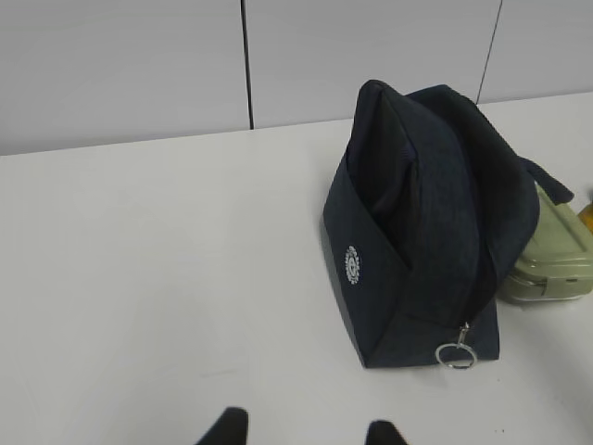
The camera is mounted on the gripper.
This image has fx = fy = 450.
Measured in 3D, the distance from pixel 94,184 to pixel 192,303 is 24.4 centimetres.
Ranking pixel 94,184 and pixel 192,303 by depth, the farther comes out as pixel 94,184.
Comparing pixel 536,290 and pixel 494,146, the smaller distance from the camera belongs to pixel 494,146.
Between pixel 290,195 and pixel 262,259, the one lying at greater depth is pixel 290,195.
